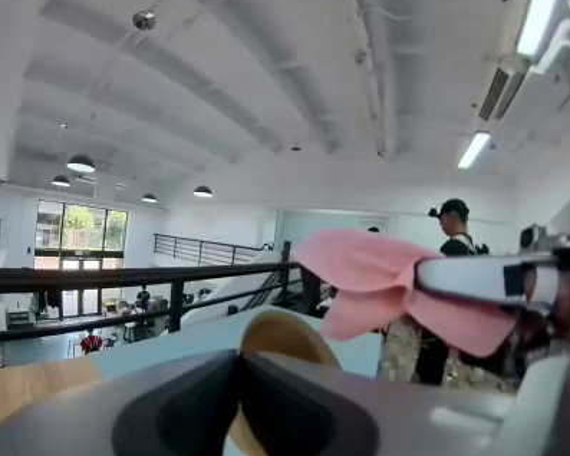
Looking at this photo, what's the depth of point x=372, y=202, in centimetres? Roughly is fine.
503 cm

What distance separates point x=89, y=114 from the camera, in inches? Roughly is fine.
130 in

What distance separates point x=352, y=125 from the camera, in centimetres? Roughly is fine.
441 cm

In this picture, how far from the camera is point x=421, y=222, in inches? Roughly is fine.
180 in

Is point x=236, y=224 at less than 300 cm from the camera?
no

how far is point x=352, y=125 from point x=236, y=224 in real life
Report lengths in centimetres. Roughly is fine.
402 cm

